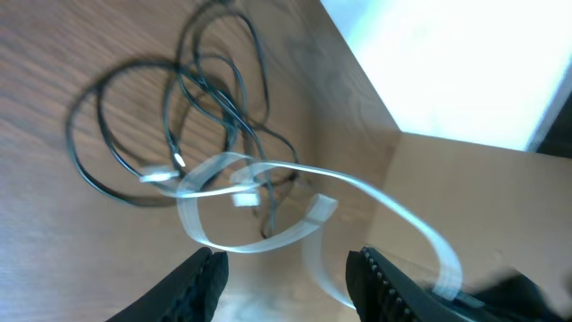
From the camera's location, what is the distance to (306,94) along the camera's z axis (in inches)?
20.72

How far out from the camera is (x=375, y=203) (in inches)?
39.14

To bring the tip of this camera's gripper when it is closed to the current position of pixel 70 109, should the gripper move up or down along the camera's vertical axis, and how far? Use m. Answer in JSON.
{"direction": "up", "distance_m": 0.079}

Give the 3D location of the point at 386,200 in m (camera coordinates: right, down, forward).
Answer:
(0.338, 0.136, 0.997)

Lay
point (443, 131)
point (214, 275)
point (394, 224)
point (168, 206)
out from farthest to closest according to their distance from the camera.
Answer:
point (394, 224) → point (443, 131) → point (168, 206) → point (214, 275)

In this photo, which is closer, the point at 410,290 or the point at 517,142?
the point at 410,290

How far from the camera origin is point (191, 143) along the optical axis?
0.36 metres

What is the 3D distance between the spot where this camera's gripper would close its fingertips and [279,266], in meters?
0.53

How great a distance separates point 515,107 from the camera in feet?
2.02

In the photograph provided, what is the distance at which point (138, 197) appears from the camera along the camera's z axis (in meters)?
0.32

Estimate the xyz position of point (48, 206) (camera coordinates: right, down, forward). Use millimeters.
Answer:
(-214, 40, 257)

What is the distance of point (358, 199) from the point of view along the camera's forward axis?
86.1 centimetres

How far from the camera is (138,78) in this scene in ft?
0.96

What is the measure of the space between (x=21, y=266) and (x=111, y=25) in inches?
8.99

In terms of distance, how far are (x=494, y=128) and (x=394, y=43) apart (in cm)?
41.7

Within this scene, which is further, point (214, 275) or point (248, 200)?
point (248, 200)

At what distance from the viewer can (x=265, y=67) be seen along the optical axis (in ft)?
1.41

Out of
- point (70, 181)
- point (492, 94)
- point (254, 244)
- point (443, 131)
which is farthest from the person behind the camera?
point (443, 131)

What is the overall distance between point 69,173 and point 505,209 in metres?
0.99

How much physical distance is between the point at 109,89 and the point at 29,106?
0.06 m

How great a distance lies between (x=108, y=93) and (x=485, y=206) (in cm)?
95.4

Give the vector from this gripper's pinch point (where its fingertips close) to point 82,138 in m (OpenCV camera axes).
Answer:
(-0.188, -0.055, 0.170)

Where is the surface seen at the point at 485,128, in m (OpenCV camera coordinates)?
(0.528, -0.088, 0.769)

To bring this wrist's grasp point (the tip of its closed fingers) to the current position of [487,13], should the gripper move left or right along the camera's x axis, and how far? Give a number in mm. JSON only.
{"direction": "right", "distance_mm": 278}

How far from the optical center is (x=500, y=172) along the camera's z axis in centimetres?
84.0

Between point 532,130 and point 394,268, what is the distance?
0.83m

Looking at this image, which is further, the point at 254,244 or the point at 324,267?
the point at 324,267
